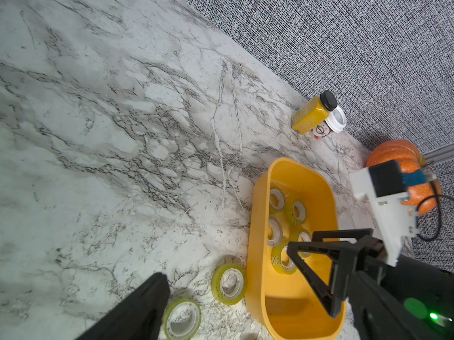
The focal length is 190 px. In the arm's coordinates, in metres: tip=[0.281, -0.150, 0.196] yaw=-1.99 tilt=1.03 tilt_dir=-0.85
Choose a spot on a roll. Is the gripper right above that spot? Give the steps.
Roll: pixel (229, 280)
Going straight down, the gripper lands at: (169, 271)
Error right in the image ~ 0.082 m
Error up in the image ~ -0.012 m
Image right, in the arm's axes = (cos(yaw), sin(yaw)) = (cos(-1.99), sin(-1.99)) = (-0.407, -0.913)
Image up, in the arm's axes = (-sin(yaw), cos(yaw)) = (0.913, -0.407)
Move = error right * image right + error up * image up = 0.082 * (-0.407, -0.913) + (-0.012) * (0.913, -0.407) = (-0.044, -0.070) m
Goal = tip + move = (0.281, -0.150) + (-0.044, -0.070) = (0.237, -0.220) m
Distance to move = sqrt((-0.044)**2 + (-0.070)**2) = 0.083 m
Lined up (within 0.02 m)? 0.083 >= 0.02, so no
